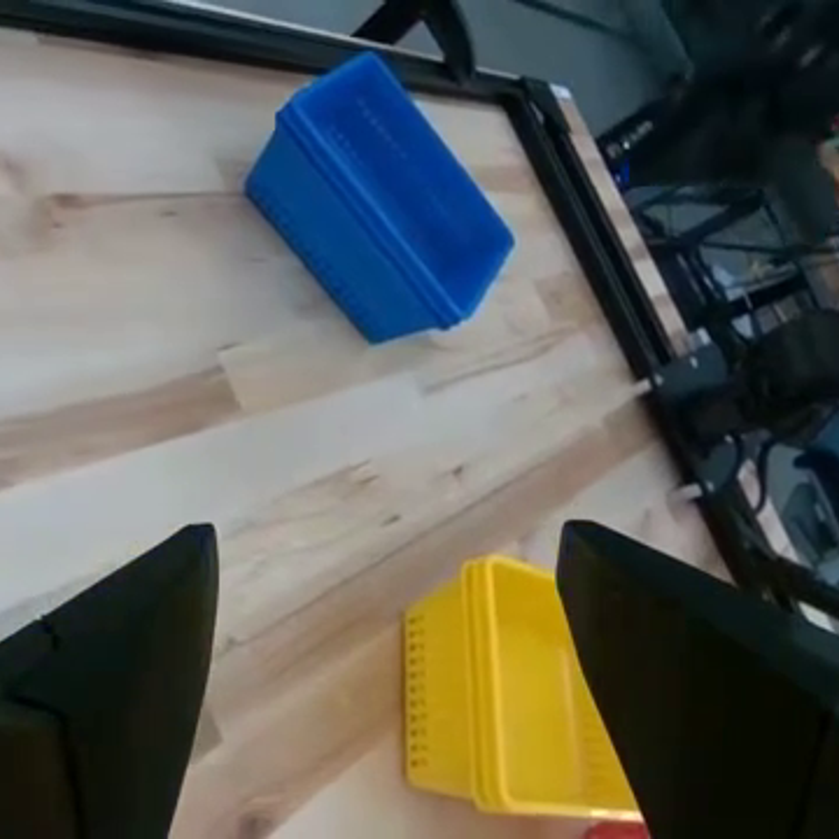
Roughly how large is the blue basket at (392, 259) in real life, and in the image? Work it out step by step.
Physical size: about 14.7 cm
Edge pixels: (293, 99), (461, 320)
Size in the image = sqrt((461 - 293)^2 + (320 - 99)^2) = 278 px
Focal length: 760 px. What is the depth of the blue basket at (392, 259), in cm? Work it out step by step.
Distance = focal length * physical size / size in the image = 760 * 14.7 / 278 = 40.2 cm
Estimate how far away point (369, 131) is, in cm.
48.9
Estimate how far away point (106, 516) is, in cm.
31.6
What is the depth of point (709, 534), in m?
0.70
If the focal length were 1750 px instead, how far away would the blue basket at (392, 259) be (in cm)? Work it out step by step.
Distance = focal length * physical size / size in the image = 1750 * 14.7 / 278 = 92.5 cm
